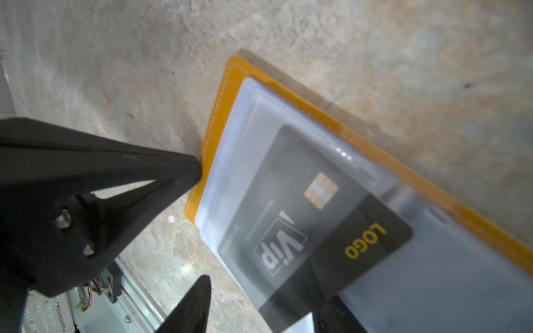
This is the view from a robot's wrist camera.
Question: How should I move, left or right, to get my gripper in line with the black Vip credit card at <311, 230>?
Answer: right

